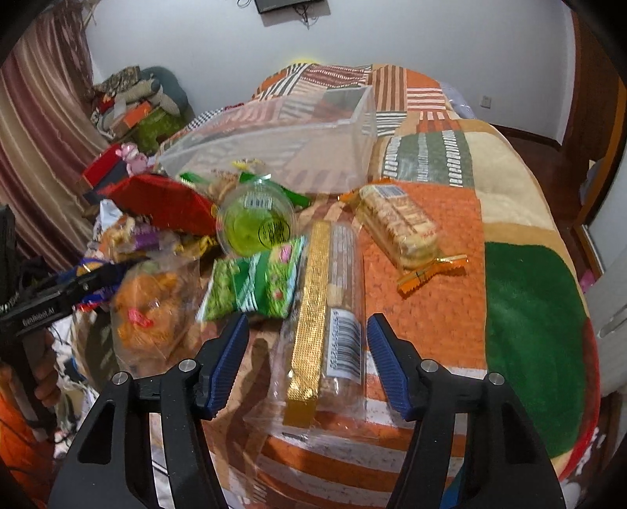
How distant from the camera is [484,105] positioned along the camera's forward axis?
109.0 cm

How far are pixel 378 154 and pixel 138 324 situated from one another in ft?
0.90

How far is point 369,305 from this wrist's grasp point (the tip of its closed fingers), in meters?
0.04

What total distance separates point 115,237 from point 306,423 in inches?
8.75

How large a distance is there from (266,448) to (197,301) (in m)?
0.11

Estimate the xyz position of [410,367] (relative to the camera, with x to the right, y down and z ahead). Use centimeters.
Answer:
(3.5, 3.6, 7.1)

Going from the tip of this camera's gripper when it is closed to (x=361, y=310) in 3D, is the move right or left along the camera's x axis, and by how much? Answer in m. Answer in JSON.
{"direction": "right", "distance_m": 0.028}

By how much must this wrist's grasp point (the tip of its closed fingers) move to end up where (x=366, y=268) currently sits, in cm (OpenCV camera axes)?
(3.9, -3.1, 2.8)

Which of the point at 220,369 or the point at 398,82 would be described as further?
the point at 398,82

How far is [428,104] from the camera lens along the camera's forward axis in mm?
457

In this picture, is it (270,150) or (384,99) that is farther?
(384,99)

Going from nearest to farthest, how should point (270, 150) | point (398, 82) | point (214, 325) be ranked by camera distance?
1. point (214, 325)
2. point (270, 150)
3. point (398, 82)

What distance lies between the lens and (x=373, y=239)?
176mm

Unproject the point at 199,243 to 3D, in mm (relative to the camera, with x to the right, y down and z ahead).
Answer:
(-85, -13, 181)

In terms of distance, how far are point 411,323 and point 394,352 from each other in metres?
0.05

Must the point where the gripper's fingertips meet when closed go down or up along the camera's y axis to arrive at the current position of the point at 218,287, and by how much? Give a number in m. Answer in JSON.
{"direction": "up", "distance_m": 0.020}

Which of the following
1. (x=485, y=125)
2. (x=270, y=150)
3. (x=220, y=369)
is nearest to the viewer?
(x=220, y=369)

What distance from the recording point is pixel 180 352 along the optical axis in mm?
133

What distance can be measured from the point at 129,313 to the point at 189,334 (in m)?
0.04

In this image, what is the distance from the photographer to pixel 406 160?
0.23 m

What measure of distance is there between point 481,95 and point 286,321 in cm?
192.0

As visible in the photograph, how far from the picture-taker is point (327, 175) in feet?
0.70

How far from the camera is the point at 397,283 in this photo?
13.8cm

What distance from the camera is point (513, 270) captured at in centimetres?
12.7

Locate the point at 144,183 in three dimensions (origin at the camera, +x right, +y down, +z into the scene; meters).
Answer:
(-0.116, -0.055, 0.139)

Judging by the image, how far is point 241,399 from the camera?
11.1cm

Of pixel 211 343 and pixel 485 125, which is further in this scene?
pixel 485 125
